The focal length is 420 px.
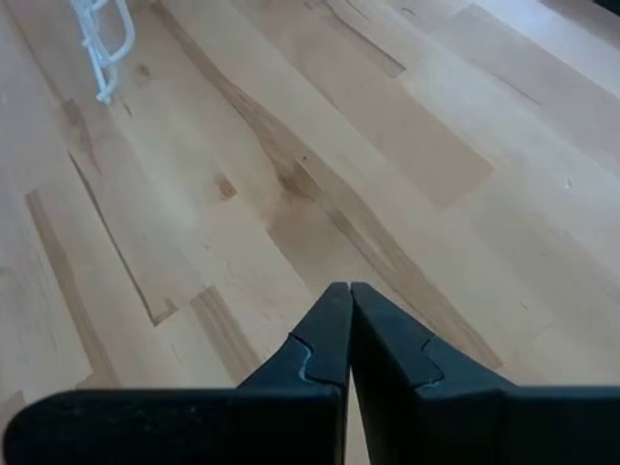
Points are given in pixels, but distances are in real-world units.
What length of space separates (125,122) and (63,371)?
0.599ft

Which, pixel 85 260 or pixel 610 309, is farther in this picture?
pixel 85 260

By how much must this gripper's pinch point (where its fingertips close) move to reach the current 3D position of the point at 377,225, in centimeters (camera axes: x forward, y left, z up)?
(13.8, -2.6, 2.2)

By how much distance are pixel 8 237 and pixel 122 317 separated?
0.121 metres

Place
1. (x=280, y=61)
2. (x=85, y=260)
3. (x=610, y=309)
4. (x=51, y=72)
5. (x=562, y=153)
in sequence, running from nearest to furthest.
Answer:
1. (x=610, y=309)
2. (x=562, y=153)
3. (x=85, y=260)
4. (x=280, y=61)
5. (x=51, y=72)

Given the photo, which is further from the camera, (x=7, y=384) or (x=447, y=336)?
(x=7, y=384)

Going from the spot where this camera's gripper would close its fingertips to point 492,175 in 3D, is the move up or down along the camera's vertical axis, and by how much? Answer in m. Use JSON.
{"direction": "up", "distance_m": 0.051}

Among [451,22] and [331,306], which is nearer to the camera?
[331,306]

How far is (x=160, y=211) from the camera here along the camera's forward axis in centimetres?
28.5

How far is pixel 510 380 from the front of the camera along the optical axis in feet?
0.655

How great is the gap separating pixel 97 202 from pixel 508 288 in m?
0.272

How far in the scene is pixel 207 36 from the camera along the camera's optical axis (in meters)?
0.345

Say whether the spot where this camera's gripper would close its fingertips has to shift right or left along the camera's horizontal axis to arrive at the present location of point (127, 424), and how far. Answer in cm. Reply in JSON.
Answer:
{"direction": "left", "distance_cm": 2.9}

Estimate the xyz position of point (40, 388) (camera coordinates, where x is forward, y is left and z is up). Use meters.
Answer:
(0.254, 0.160, -0.092)

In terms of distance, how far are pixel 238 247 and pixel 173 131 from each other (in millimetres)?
113

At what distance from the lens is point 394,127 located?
10.67 inches

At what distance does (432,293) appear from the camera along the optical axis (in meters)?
0.224

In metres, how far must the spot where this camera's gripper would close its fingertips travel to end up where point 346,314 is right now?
0.025

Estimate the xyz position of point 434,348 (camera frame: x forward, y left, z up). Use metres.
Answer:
(0.070, -0.021, -0.019)

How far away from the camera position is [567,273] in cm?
21.3

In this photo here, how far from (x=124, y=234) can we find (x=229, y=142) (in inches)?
3.69

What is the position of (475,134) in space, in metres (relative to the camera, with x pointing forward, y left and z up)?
(0.256, -0.102, 0.060)

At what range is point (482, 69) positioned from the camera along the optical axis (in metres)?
0.273

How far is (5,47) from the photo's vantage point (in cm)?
40.0

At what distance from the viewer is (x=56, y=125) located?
1.122 feet

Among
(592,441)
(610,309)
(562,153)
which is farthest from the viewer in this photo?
(562,153)

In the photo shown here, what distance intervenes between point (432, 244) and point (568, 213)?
7.5 centimetres
